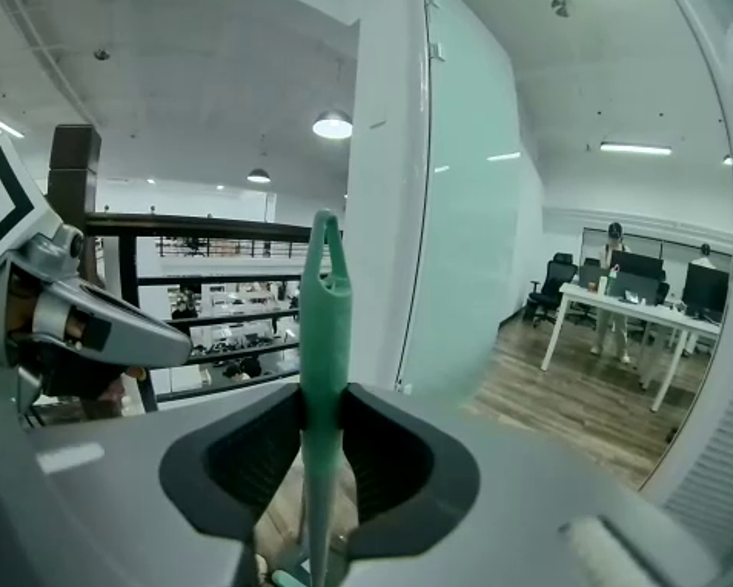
thin green handle (x, y): (326, 326)
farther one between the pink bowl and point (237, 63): not in the image
point (260, 112) or point (312, 275) farther away: point (260, 112)
